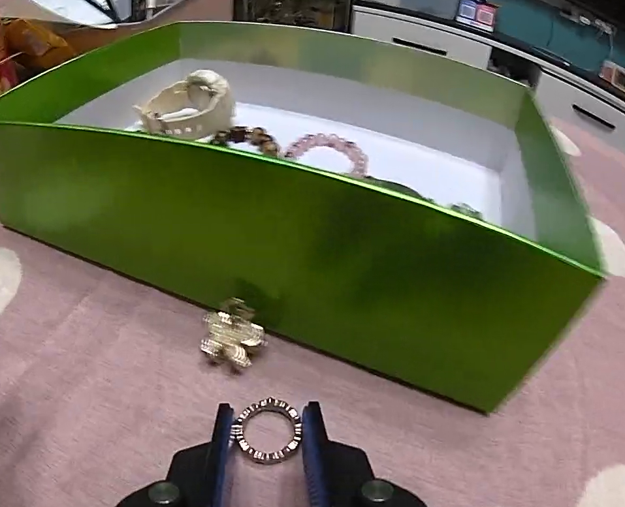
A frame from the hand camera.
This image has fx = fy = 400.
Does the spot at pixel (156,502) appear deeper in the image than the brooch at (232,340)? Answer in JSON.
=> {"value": false}
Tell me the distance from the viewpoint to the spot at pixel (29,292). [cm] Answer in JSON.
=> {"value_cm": 15.6}
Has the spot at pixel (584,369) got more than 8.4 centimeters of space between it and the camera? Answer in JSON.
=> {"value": true}
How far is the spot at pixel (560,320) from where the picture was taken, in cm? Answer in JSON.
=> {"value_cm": 9.8}
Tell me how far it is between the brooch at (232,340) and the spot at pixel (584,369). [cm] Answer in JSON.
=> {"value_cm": 16.3}
